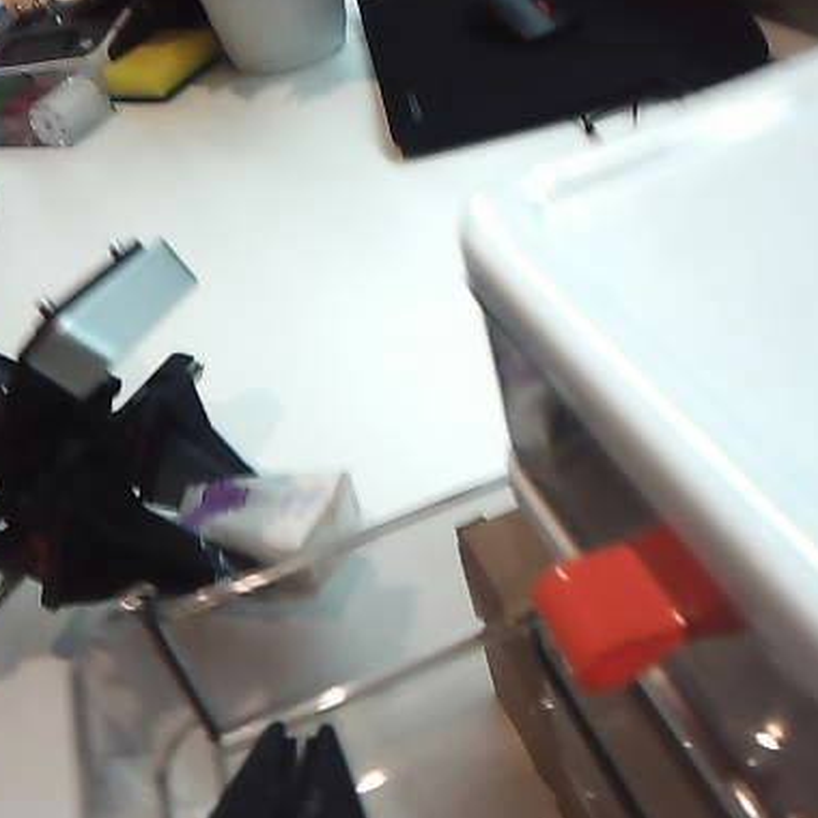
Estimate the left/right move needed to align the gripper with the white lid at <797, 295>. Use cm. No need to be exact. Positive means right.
6

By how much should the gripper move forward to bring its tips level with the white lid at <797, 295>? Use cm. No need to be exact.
6

